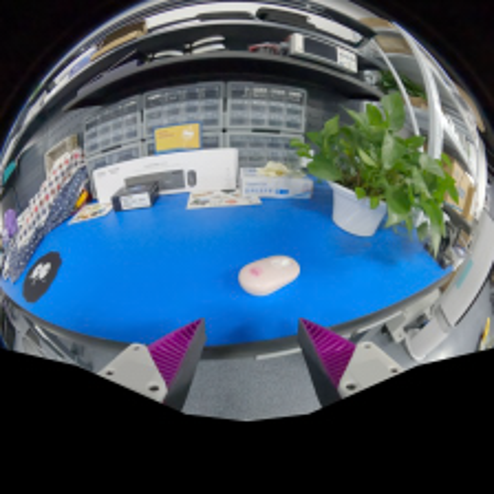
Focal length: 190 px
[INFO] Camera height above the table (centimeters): 21.8
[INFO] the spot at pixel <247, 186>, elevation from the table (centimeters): 4.0
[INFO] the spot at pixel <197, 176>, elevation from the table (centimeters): 5.7
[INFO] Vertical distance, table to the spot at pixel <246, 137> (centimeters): 17.4
